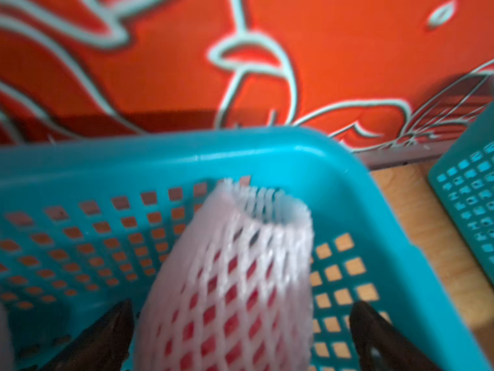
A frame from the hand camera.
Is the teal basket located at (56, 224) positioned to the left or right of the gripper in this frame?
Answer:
left
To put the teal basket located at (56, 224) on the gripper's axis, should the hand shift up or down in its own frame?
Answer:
up
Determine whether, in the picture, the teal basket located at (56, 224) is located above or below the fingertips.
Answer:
above
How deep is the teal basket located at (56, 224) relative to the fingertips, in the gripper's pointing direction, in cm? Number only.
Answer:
0.6
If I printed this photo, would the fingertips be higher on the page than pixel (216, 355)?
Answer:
yes
